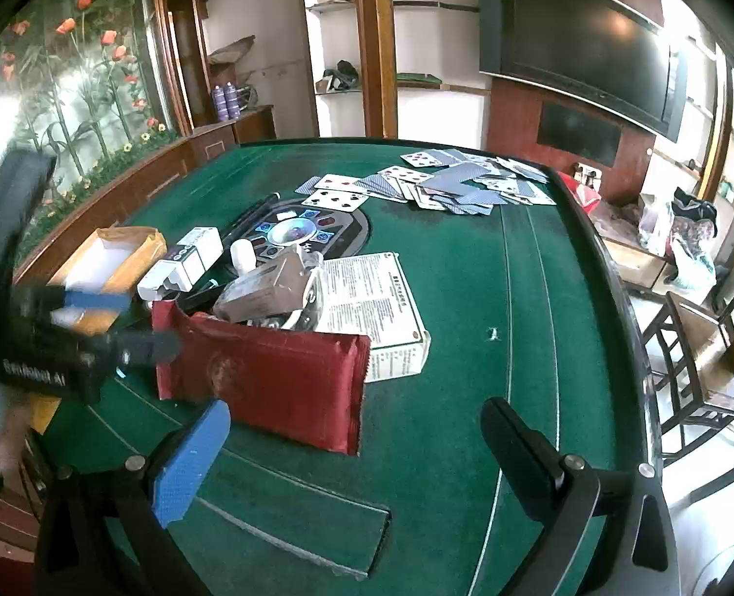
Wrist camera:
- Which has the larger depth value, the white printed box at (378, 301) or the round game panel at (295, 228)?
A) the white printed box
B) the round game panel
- B)
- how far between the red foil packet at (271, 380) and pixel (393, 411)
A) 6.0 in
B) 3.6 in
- B)
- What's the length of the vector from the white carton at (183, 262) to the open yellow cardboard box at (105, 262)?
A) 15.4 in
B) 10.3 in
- B)
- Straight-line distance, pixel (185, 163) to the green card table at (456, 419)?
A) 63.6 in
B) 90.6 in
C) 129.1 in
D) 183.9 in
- A)
